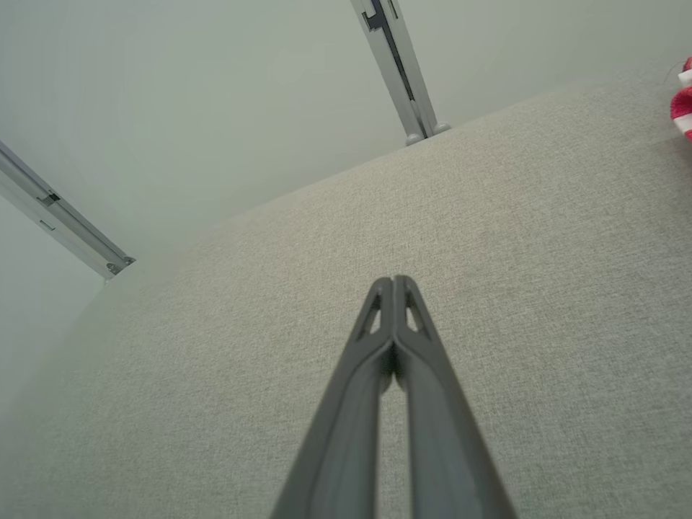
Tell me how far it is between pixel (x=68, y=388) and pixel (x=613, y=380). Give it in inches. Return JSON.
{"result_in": 21}

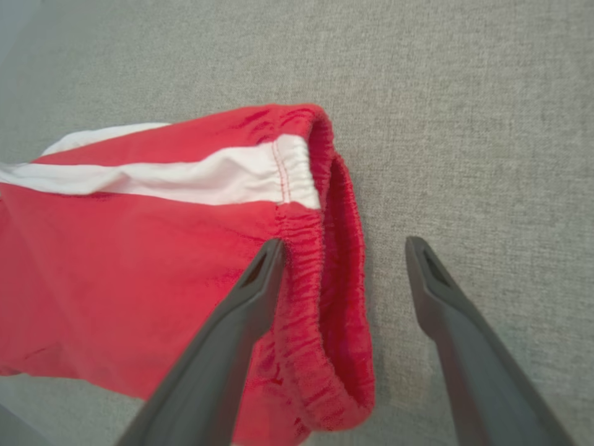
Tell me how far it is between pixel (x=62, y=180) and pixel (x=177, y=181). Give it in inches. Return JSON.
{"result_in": 4}

